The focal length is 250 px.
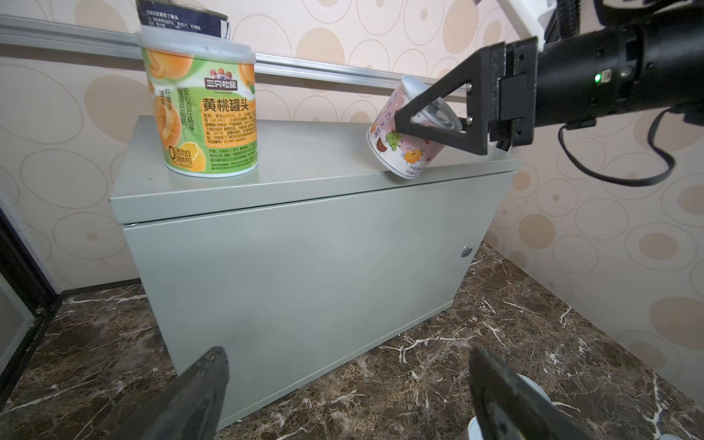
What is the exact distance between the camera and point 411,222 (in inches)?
13.45

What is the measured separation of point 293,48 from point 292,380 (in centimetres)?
54.5

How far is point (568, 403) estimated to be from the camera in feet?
1.479

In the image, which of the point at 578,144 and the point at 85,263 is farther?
the point at 578,144

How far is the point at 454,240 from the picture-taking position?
438 mm

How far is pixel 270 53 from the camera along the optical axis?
456mm

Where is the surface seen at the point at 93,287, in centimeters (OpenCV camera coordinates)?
(-52.7, 13.1, 50.7)

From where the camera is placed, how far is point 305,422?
1.219 feet

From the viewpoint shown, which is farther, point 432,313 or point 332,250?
point 432,313

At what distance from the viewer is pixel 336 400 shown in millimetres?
400

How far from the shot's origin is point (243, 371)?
31.2 cm

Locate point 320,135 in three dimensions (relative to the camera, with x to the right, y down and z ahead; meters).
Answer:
(-0.040, -0.110, 0.344)

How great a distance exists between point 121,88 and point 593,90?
595 millimetres

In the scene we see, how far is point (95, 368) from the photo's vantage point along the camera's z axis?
1.271ft

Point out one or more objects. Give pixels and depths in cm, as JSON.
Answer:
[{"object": "small pink-labelled tin can", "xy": [403, 152], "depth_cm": 24.1}]

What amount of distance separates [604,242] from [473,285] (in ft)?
1.145

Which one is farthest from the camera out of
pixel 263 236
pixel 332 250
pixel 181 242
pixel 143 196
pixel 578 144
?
pixel 578 144

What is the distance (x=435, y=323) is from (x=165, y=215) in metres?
0.545
